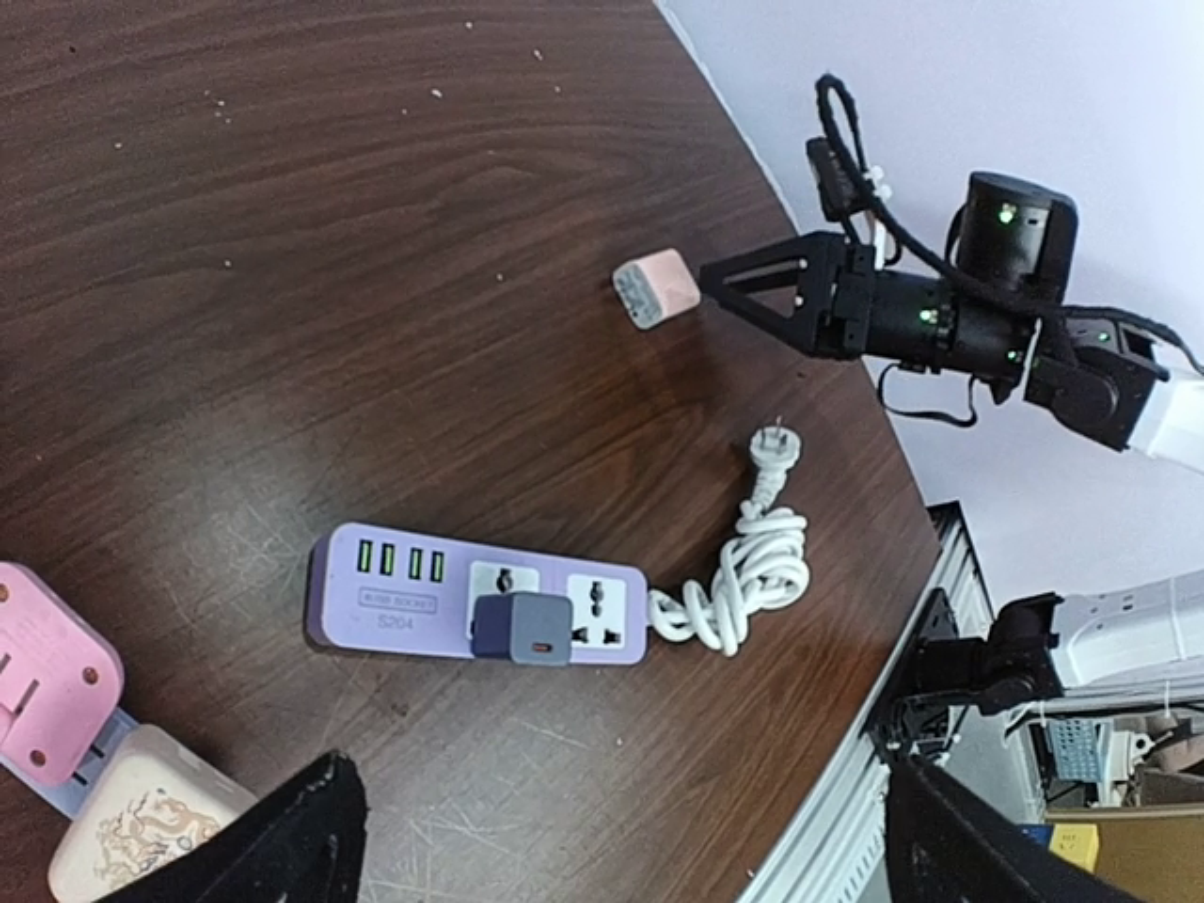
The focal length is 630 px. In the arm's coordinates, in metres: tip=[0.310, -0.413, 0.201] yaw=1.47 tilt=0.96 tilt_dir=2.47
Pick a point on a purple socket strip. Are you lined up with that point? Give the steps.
Purple socket strip: pixel (379, 586)
Spot straight below the gripper: (344, 710)
Gap right in the picture ≈ 0.004 m
Gap up in the picture ≈ 0.052 m
Picture right, in the arm's axes = (cos(yaw), sin(yaw)) = (cos(1.47), sin(1.47)) = (0.101, 0.995)
Picture up, in the arm's axes = (-sin(yaw), cos(yaw)) = (-0.995, 0.101)
Move = gap right × picture right + gap up × picture up = 0.004 × (0.101, 0.995) + 0.052 × (-0.995, 0.101) = (-0.051, 0.009) m
Goal = tip + move = (0.310, -0.413) + (-0.051, 0.009) = (0.259, -0.404) m
Distance to move = √((-0.051)² + 0.009²) = 0.052 m
Lined up (within 0.02 m)? 0.052 ≥ 0.02, so no
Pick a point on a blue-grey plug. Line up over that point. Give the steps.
Blue-grey plug: pixel (522, 631)
Spot straight below the gripper: (344, 710)
Gap right in the picture ≈ 0.052 m
Gap up in the picture ≈ 0.037 m
Picture right, in the arm's axes = (cos(yaw), sin(yaw)) = (cos(1.47), sin(1.47)) = (0.101, 0.995)
Picture up, in the arm's axes = (-sin(yaw), cos(yaw)) = (-0.995, 0.101)
Move = gap right × picture right + gap up × picture up = 0.052 × (0.101, 0.995) + 0.037 × (-0.995, 0.101) = (-0.032, 0.055) m
Goal = tip + move = (0.310, -0.413) + (-0.032, 0.055) = (0.278, -0.358) m
Distance to move = √((-0.032)² + 0.055²) = 0.064 m
Lined up before the move (within 0.02 m)? 0.064 ≥ 0.02, so no
